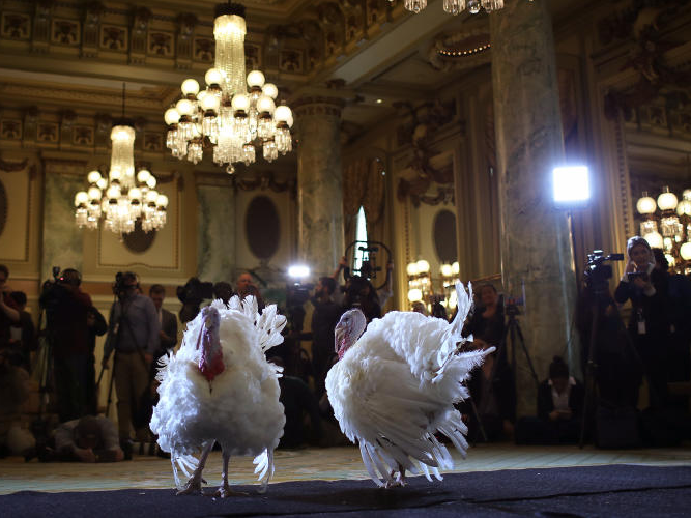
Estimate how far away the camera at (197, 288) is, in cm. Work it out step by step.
Edge pixels: (176, 290), (214, 290)
Real size ≈ 32.7 cm
Size in the image = 214 - 176 = 38 px
Focal length ≈ 860 px
Distance from the camera = focal length · real size / size in the image = 860 · 32.7 / 38 = 740.1 cm
